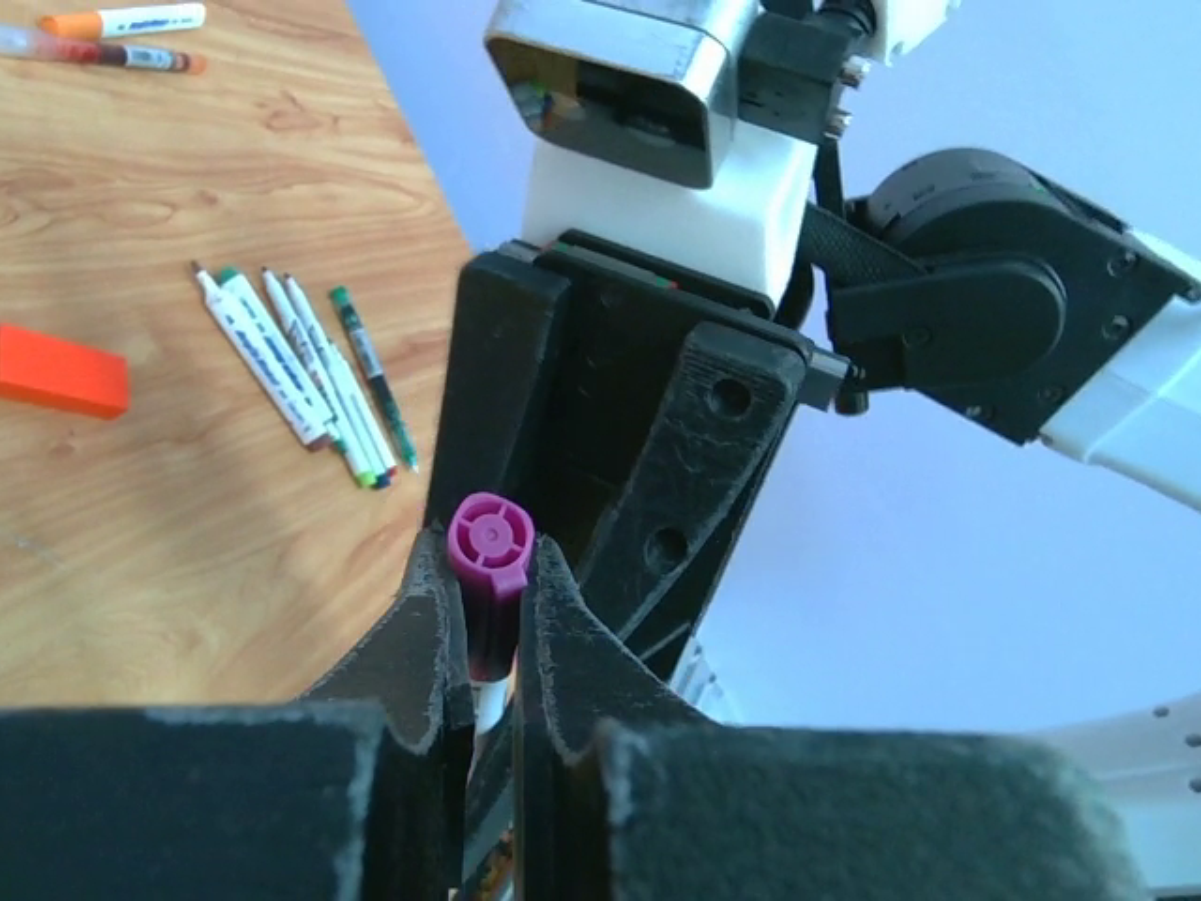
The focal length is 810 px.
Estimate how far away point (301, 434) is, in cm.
41.7
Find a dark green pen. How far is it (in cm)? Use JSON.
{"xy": [366, 355], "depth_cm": 48.1}
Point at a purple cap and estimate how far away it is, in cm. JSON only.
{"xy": [488, 530], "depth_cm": 12.5}
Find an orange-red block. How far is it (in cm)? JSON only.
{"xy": [51, 374], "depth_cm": 30.7}
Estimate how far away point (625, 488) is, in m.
0.17
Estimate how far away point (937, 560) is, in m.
0.63
